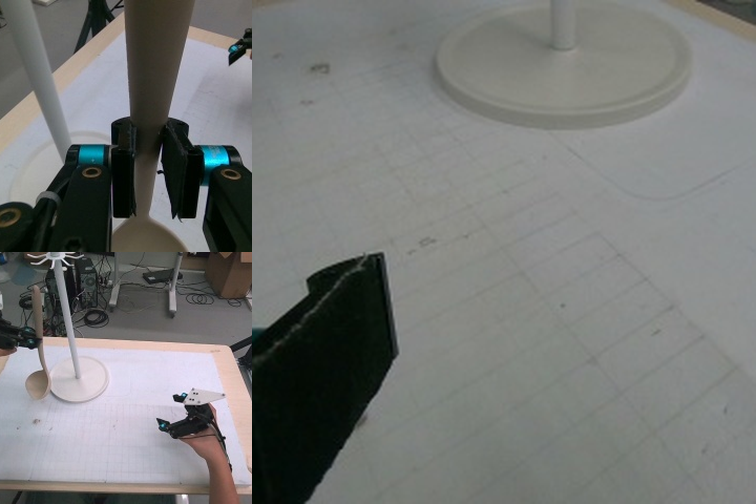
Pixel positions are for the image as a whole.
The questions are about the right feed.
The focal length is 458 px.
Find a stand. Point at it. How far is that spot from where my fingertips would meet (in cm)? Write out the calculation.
Where the fingertips would meet: pixel (594, 278), depth ≈ 11.2 cm
Stand: pixel (566, 68), depth ≈ 35.0 cm
Ahead = object depth - fingertip depth = 35.0 - 11.2 = 23.8 cm
Right of the fingertips ≈ -0.3 cm
Down from the fingertips ≈ -14.7 cm
Straight-line distance = sqrt(ahead^2 + right^2 + down^2) = sqrt(23.8^2 + (-0.3)^2 + (-14.7)^2) = 28.0 cm
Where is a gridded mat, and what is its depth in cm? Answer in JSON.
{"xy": [555, 315], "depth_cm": 21.0}
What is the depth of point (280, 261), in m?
0.235
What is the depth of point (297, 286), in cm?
22.3
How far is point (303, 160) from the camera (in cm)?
29.4
